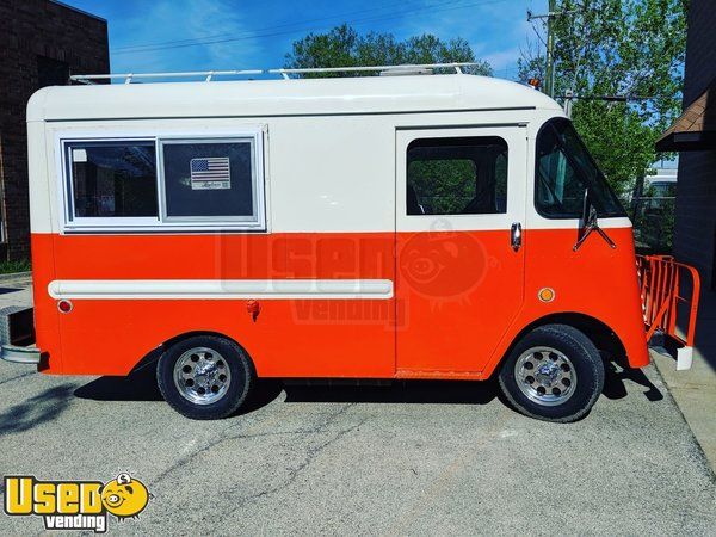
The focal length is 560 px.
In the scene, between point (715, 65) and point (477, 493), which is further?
point (715, 65)

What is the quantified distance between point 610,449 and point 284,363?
8.38ft

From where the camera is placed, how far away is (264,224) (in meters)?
4.38

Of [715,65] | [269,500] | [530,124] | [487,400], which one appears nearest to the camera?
[269,500]

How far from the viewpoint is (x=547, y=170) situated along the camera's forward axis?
427 cm

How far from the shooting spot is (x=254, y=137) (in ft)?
14.1

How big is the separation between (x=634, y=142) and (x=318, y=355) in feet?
54.5

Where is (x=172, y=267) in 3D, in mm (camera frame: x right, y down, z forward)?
(-1481, -5, 4445)

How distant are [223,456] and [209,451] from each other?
148mm

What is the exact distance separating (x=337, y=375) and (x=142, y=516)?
175cm

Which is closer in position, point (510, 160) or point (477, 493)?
point (477, 493)

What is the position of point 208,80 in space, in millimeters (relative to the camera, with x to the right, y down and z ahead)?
(-1235, -1550, 4594)

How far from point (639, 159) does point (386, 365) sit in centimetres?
1657

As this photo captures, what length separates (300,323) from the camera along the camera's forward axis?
176 inches

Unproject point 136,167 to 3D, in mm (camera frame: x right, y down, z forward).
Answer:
(-1763, -803, 4438)

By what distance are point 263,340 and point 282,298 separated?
38cm

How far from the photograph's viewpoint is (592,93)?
63.6 feet

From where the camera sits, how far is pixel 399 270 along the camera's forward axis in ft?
14.4

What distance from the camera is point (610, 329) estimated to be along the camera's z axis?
4.34 m

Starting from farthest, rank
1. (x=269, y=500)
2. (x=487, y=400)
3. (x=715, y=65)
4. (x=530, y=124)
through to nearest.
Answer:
(x=715, y=65) → (x=487, y=400) → (x=530, y=124) → (x=269, y=500)

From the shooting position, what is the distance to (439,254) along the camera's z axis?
434cm

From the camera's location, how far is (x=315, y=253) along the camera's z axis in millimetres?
4395
